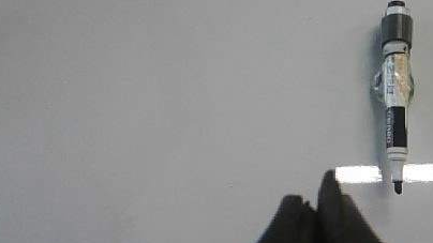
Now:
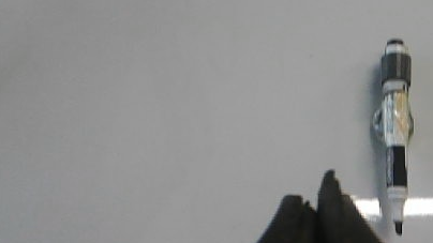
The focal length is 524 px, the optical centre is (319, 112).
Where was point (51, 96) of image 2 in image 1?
[48, 58]
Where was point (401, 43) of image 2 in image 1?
[402, 4]
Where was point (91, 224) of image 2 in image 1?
[90, 186]
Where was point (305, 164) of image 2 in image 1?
[305, 128]
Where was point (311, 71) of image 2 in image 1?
[311, 35]
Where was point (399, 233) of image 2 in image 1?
[398, 193]
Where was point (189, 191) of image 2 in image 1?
[188, 153]
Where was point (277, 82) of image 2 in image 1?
[276, 46]
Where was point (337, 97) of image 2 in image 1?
[337, 62]
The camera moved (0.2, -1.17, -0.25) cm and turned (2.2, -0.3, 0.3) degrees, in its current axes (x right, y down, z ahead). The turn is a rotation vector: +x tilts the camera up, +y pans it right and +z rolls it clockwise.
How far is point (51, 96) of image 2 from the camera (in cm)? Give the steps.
Match in image 1: (48, 58)
Lens distortion: small
Without the rotation = (48, 58) rotated by (-2.2, 0.3, -0.3) degrees = (52, 80)
Shift in y = 80 - 96 = -16 px
Pixels from centre = 80 - 112 = -32 px
Depth = (focal length * move down - pixels from centre * move ahead) / shift = (524 * (-1.17) - (-32) * (-0.25)) / (-16) = (-613.08 - 8) / (-16) = -621.08 / (-16) = 38.8 cm
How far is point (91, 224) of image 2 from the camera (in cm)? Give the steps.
Match in image 1: (90, 186)
Lens distortion: small
Without the rotation = (90, 186) rotated by (-2.2, 0.3, -0.3) degrees = (92, 208)
Shift in y = 208 - 224 = -16 px
Pixels from centre = 208 - 112 = 96 px
Depth = (focal length * move down - pixels from centre * move ahead) / shift = (524 * (-1.17) - 96 * (-0.25)) / (-16) = (-613.08 - (-24)) / (-16) = -589.08 / (-16) = 36.8 cm
